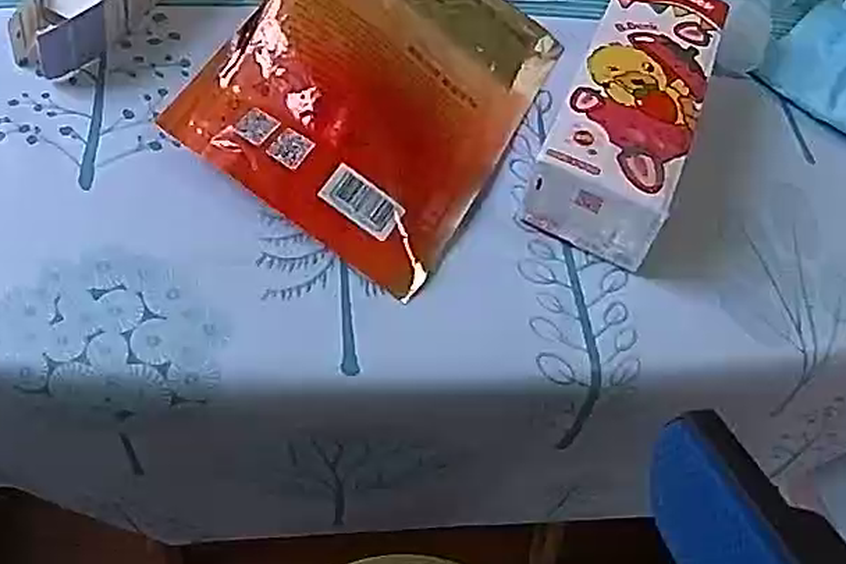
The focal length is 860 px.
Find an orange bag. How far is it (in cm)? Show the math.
Pixel: (361, 119)
Edge pixels: (257, 9), (491, 180)
Size in the image = sqrt((491 - 257)**2 + (180 - 9)**2) = 290 px
Actual size ~ 11.3 cm
Depth = focal length * actual size / size in the image = 860 * 11.3 / 290 = 33.5 cm
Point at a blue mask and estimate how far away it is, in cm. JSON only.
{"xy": [836, 59], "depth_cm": 35.1}
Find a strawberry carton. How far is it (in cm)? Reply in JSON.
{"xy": [628, 131], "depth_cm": 29.2}
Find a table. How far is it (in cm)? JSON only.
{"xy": [164, 353], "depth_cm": 28.1}
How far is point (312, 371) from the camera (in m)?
0.278
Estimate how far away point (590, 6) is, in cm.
39.2
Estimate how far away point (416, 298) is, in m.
0.295
